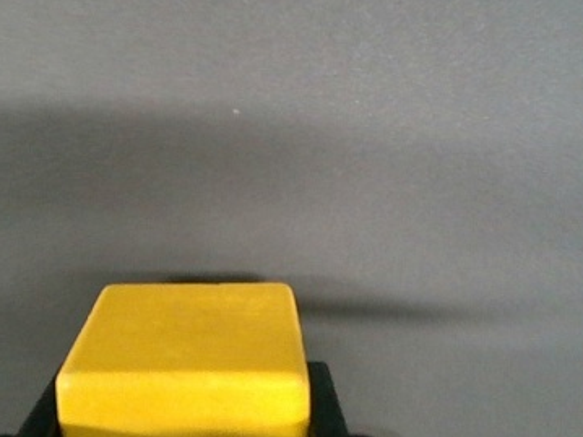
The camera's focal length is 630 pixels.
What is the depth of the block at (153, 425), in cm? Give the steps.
Real span ≈ 5.0 cm
Edges: (59, 425), (309, 425)
Span in pixels = 309 - 59 = 250 px
Depth = focal length · real span / span in pixels = 630 · 5.0 / 250 = 12.6 cm
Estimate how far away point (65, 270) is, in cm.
17.7
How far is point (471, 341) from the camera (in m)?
0.179
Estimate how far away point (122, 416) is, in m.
0.126
